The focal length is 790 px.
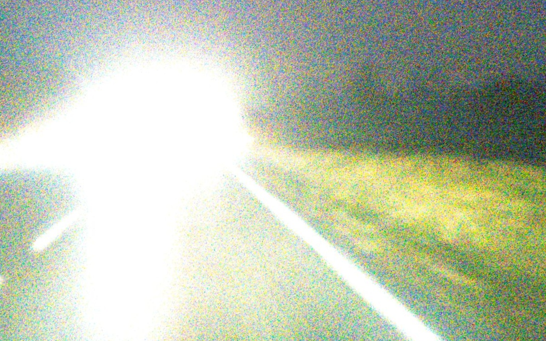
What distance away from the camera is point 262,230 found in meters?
11.5

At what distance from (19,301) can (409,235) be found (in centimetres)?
738

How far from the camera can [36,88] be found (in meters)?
48.2

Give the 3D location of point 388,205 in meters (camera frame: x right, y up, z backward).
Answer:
(2.45, -0.70, -17.06)

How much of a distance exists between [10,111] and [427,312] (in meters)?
39.2

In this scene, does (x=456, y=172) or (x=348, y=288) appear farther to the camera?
(x=456, y=172)

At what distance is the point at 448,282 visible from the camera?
8.50 meters

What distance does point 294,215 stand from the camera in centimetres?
1359

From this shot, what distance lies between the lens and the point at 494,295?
7.98 m

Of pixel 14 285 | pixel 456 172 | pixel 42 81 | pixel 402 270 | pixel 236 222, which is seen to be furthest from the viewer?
pixel 42 81

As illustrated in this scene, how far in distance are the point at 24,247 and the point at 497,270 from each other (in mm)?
5779

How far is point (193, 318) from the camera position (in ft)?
20.7

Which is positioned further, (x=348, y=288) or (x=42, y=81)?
(x=42, y=81)

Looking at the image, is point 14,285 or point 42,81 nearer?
point 14,285

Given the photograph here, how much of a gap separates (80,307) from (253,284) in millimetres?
1832

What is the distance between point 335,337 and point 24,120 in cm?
4285

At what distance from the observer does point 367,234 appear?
1166 cm

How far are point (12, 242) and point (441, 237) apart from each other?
6.89 meters

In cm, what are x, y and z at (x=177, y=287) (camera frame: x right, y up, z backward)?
(-90, -105, -743)

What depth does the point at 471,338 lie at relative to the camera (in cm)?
626

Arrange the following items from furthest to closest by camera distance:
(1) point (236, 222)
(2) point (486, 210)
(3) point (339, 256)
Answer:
1. (2) point (486, 210)
2. (1) point (236, 222)
3. (3) point (339, 256)

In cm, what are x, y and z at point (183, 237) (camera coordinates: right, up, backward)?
(-123, -88, -1072)

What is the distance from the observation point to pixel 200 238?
418 inches
